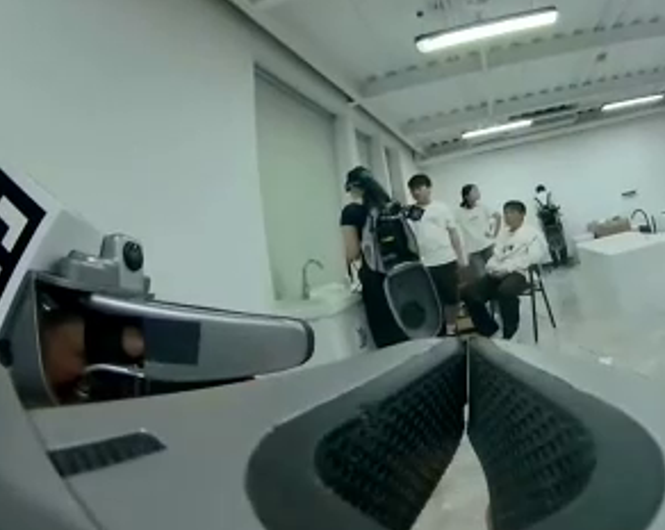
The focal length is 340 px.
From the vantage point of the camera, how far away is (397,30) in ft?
8.900

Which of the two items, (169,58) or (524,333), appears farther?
(524,333)

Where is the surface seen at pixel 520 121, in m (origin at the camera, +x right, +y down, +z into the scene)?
(2.557, -1.968, 4.012)

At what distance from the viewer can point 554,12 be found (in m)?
1.815

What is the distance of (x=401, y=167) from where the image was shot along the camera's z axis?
4774 mm

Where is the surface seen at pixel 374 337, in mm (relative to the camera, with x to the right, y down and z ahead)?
(256, 473, 2310)

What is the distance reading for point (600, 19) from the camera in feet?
7.270

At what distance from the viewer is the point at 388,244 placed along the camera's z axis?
7.314ft

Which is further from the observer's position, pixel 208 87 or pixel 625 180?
pixel 625 180

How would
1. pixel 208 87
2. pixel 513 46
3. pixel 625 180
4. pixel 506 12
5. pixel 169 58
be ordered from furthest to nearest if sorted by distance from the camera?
pixel 625 180 → pixel 513 46 → pixel 506 12 → pixel 208 87 → pixel 169 58

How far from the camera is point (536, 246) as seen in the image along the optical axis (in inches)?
109.04

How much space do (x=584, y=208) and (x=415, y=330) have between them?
3.843 m

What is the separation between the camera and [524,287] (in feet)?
8.726

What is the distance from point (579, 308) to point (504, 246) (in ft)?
3.784

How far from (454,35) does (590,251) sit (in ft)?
8.654

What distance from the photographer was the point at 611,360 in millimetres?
1812

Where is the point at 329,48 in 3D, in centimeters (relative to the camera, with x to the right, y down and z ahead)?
(-16.4, -208.1, 305.6)

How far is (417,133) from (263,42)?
9.093 ft

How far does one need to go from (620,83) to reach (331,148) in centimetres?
423.5

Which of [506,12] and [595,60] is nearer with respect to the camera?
[506,12]

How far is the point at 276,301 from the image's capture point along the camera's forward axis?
2619mm

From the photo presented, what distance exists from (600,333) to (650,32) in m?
3.451

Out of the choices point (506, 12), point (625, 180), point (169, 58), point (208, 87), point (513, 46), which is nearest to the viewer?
point (169, 58)
